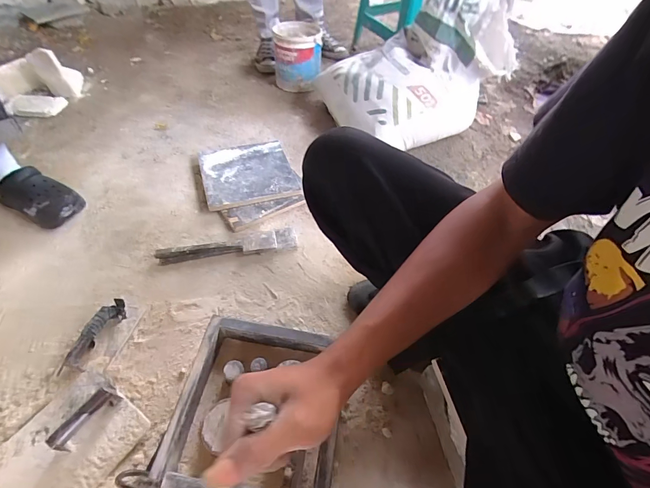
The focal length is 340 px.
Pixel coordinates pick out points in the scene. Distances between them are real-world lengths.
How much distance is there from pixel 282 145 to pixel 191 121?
12.85 inches

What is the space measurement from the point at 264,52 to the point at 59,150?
2.583 feet

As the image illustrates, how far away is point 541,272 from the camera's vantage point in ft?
1.21

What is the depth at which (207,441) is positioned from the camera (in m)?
0.47

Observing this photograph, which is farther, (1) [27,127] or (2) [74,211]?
(1) [27,127]

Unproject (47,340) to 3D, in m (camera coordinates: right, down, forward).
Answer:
(-0.545, 0.190, 0.666)

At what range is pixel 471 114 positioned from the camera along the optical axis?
113.4 centimetres

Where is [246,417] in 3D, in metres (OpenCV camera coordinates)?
(-0.052, 0.116, 0.227)

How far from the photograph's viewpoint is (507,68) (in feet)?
3.38

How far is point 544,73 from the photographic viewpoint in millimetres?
1527

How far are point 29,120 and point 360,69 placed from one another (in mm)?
1032

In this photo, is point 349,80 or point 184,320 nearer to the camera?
point 184,320

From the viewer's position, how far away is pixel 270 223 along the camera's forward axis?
2.869 ft

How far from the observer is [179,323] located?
27.80 inches

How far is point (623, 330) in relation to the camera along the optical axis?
0.23m

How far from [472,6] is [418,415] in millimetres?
1054

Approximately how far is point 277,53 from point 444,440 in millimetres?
1218

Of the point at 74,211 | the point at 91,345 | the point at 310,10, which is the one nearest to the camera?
the point at 91,345

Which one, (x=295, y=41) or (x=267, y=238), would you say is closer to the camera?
(x=267, y=238)

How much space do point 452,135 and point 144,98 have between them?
106.1 cm

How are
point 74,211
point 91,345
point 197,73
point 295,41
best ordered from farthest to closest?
point 197,73 → point 295,41 → point 74,211 → point 91,345

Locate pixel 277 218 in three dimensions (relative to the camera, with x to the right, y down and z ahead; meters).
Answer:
(-0.124, -0.067, 0.885)

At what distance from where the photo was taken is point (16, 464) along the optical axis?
52.9 centimetres
